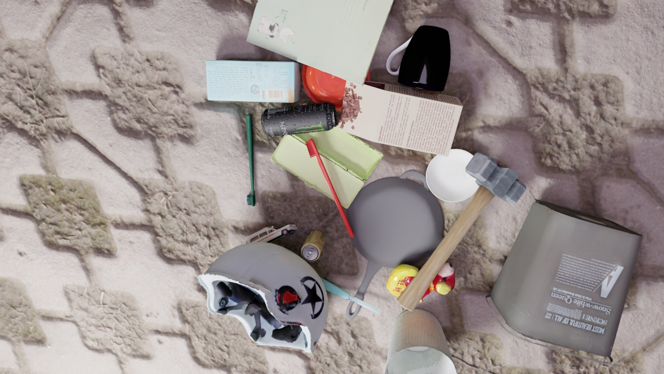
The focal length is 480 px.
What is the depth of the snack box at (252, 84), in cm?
90.3
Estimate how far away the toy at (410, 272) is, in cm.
96.0
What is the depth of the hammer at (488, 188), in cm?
88.7
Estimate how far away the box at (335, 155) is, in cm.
93.7
